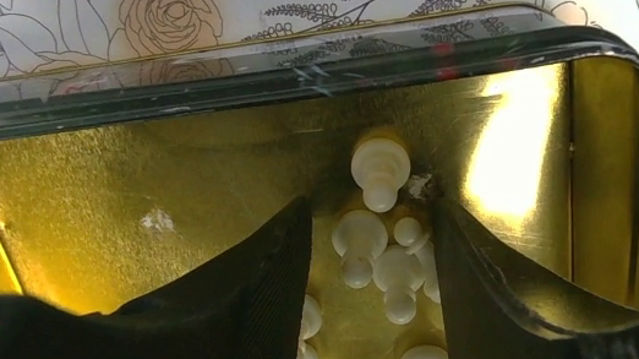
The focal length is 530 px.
> How far away is the gold tin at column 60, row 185 from the hand's fingertips? I need it in m. Digits only.
0.091
> Side offset from my fingertips to the small cream pawn at column 396, row 267? I need it in m. Digits only. Count left as positive.
-0.006
